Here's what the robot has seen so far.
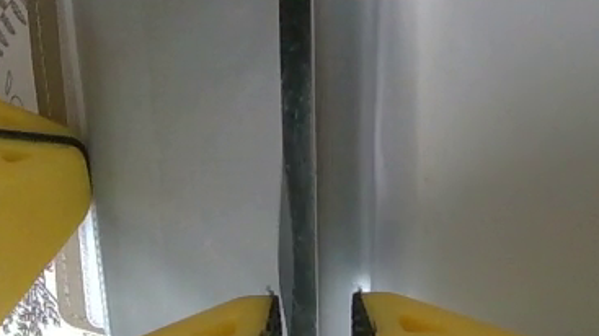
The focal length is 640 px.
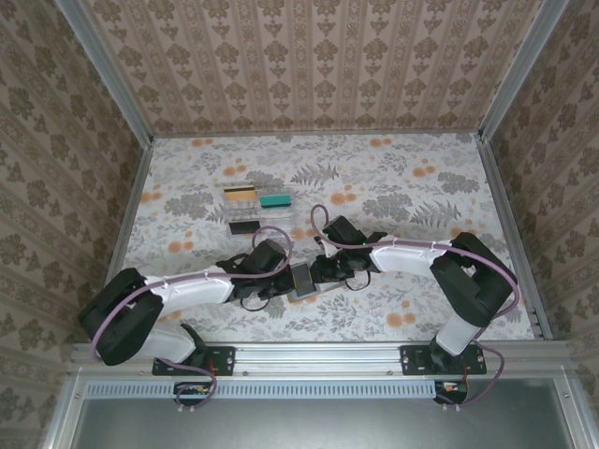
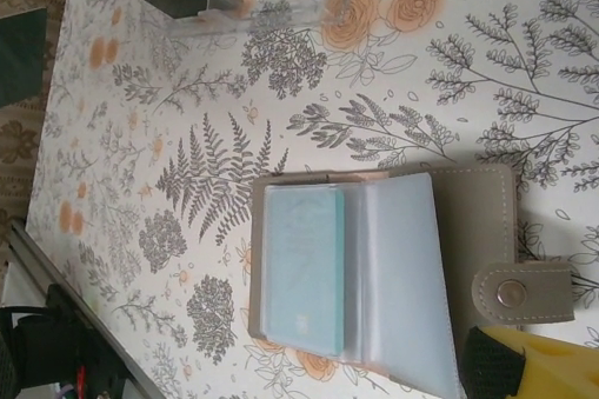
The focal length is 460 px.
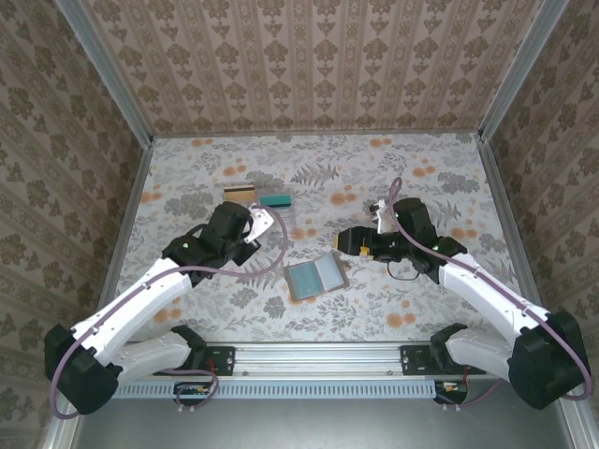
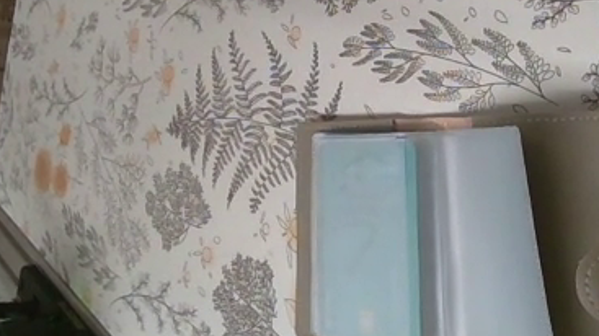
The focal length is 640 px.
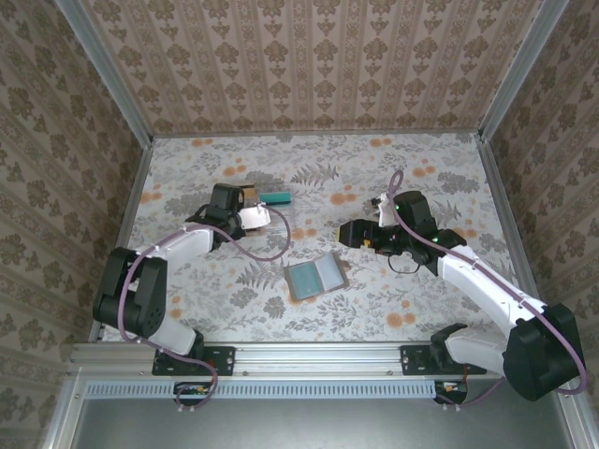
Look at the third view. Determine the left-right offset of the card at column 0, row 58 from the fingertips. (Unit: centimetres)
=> 13.1 to the left
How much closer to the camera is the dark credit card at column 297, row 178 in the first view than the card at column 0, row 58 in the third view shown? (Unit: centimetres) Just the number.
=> 15.3
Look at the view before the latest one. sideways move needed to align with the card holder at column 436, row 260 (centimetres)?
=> 4.9 to the right
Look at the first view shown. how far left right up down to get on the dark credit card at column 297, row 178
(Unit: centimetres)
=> 0.3 to the left; 1.3 up
